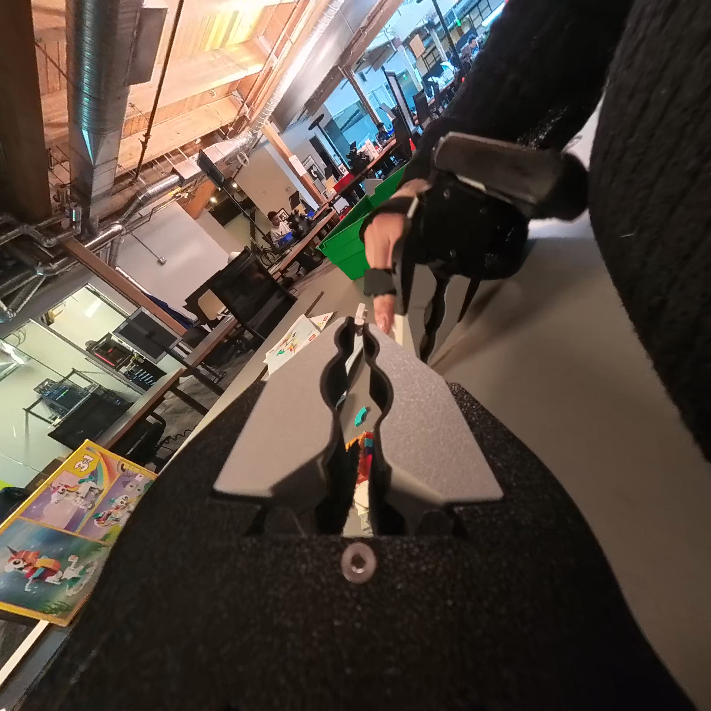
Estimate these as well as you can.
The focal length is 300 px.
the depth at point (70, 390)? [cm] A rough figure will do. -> 483 cm
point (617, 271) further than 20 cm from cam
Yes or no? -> no
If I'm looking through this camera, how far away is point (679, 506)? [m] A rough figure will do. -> 0.12 m
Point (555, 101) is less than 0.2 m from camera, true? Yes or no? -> no
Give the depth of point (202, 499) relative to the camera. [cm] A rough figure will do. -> 6 cm
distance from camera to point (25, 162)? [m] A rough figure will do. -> 2.92 m
